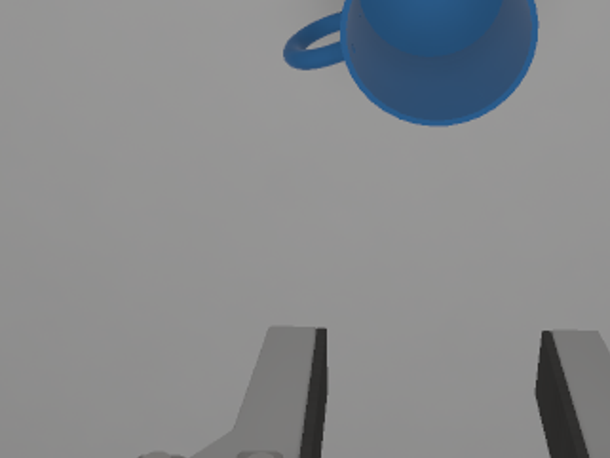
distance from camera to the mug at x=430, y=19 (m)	0.460
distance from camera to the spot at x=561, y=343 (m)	0.147
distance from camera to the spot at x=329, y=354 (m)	0.589
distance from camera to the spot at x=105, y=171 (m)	0.536
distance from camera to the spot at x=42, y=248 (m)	0.570
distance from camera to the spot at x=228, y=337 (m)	0.590
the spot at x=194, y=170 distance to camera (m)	0.529
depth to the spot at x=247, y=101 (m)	0.502
